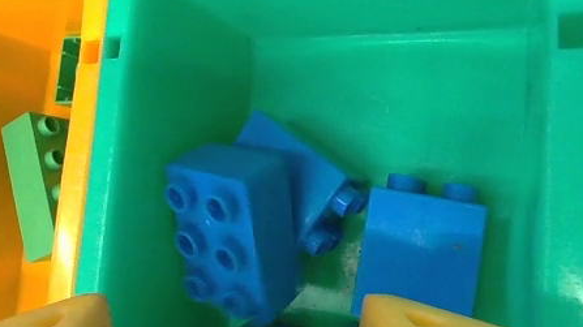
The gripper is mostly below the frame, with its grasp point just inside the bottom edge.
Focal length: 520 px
finger-to-green lego near 33,137 gap - 160 mm
TCP lateral offset to the green container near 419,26 - 63 mm to the right
vertical error from the tool axis to the green container, wrist view - 28 mm up
the green container depth (from camera) - 173 mm
